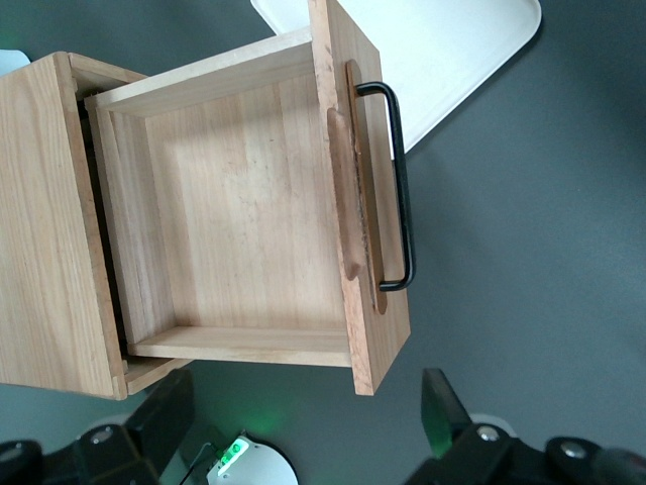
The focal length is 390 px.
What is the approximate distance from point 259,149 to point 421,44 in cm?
28.7

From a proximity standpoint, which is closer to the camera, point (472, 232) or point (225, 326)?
point (225, 326)

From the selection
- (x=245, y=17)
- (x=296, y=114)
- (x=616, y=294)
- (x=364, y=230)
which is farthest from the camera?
(x=245, y=17)

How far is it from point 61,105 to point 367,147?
287 millimetres

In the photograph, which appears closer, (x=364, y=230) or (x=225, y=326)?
(x=364, y=230)

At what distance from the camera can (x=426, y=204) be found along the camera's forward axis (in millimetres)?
561

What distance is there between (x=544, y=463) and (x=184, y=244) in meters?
0.453

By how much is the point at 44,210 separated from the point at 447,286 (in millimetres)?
501

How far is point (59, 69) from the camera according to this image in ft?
1.165

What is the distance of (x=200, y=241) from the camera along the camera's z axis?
46.9 cm

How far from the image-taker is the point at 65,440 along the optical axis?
1.071 metres

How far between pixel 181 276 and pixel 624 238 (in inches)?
21.46

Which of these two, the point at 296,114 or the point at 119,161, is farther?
the point at 119,161

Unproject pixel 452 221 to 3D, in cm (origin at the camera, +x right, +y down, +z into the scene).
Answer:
(17.6, -3.0, 54.9)

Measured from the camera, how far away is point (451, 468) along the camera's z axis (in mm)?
77

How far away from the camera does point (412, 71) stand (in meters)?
0.541

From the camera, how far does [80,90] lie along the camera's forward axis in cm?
39.4

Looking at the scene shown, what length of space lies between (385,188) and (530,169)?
0.251m

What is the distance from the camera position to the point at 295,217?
0.414 m

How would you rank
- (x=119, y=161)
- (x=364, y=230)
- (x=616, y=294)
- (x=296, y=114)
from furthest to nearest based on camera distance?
1. (x=616, y=294)
2. (x=119, y=161)
3. (x=296, y=114)
4. (x=364, y=230)

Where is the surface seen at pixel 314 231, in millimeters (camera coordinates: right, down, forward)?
(-14, -11, 407)

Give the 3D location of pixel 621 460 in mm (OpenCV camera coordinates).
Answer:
(87, 65, 115)

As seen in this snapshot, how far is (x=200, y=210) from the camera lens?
1.519 ft
